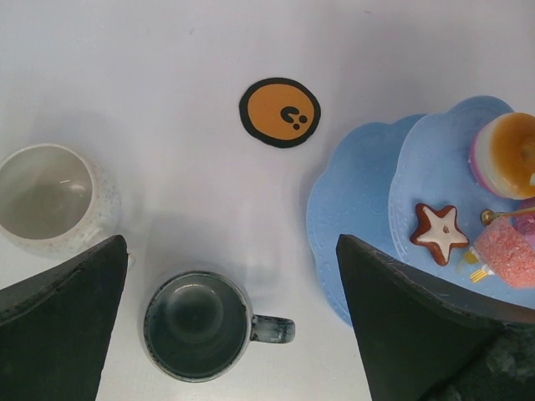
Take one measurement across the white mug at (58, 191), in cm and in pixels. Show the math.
Physical size: about 8.1 cm
Endpoints: (28, 251), (78, 154)
Apparent size = sqrt((78 - 28)^2 + (251 - 154)^2) = 109 px
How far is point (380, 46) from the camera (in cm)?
43.1
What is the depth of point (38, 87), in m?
0.363
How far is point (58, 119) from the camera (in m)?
0.360
